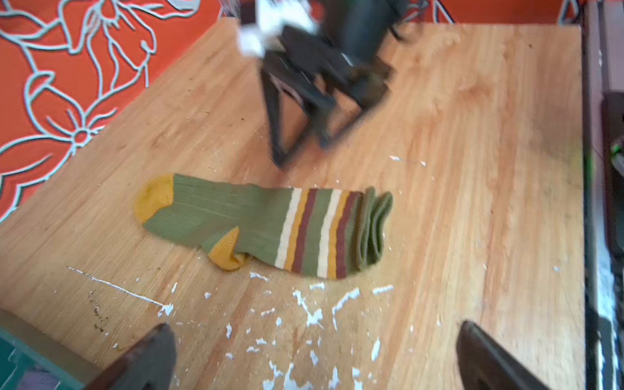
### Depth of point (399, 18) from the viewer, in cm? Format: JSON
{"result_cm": 20}

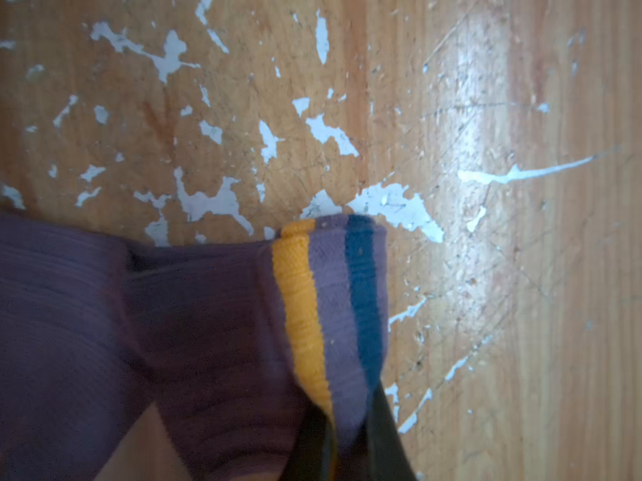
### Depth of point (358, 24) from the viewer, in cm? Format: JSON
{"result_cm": 10}

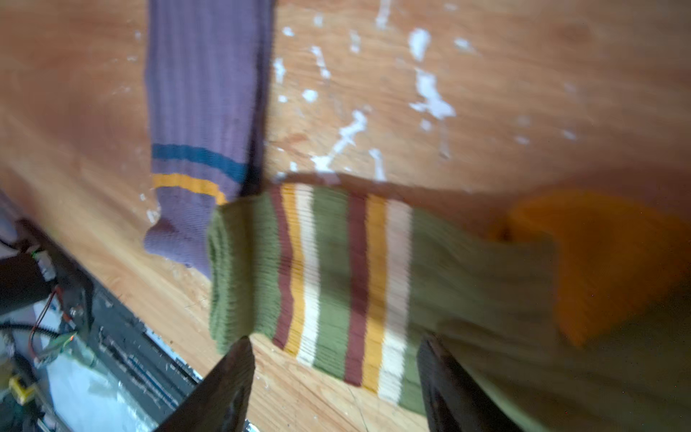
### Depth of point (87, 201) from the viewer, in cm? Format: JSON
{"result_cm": 25}

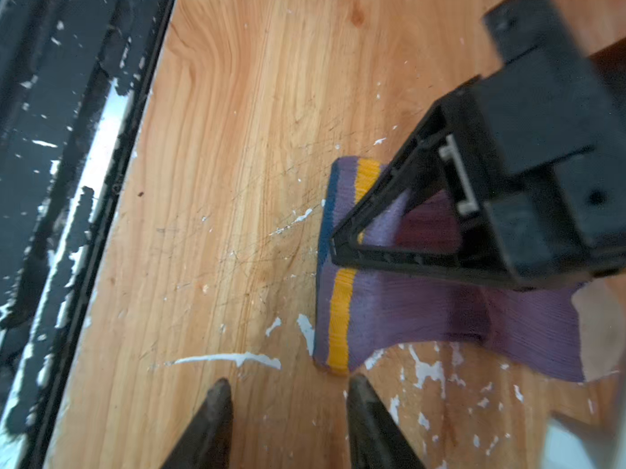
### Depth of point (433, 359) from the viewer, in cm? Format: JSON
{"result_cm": 20}

